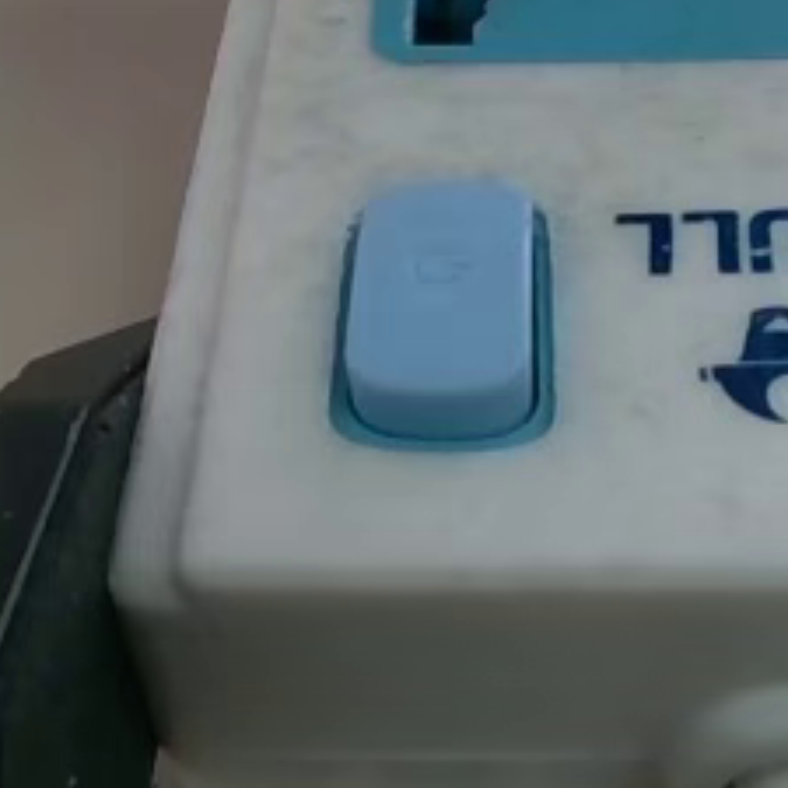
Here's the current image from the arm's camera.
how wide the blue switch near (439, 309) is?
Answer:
0.011 meters
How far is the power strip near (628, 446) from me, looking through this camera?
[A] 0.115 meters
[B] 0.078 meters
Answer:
B
